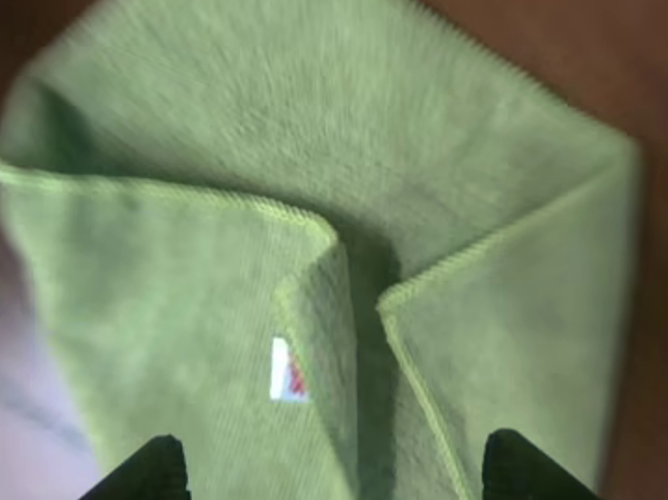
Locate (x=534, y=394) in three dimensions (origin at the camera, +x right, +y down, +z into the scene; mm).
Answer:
(69, 50, 208)

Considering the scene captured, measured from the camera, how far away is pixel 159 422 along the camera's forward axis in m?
0.226

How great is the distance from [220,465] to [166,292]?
68 millimetres

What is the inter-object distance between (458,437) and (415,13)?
5.84 inches

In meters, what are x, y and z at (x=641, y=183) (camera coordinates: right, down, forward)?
(0.102, -0.022, 0.202)

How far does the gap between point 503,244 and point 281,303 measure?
0.263ft

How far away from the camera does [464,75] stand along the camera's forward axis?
0.683 ft

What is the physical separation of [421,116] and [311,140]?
0.129 feet

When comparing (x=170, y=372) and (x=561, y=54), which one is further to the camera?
(x=170, y=372)

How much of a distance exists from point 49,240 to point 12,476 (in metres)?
0.096

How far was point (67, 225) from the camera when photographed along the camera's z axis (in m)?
0.228

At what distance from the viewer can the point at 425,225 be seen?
0.695 ft

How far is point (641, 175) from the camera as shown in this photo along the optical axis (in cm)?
20.2

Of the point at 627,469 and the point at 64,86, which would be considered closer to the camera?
the point at 627,469

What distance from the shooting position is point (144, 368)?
22.6cm

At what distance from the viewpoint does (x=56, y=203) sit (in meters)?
0.228

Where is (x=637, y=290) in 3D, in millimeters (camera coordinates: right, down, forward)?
(102, 14, 203)

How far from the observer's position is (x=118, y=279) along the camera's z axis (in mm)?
226

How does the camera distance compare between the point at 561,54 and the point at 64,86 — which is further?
the point at 64,86

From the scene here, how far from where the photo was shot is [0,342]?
0.233 metres

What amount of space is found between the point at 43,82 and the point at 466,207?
0.164 m
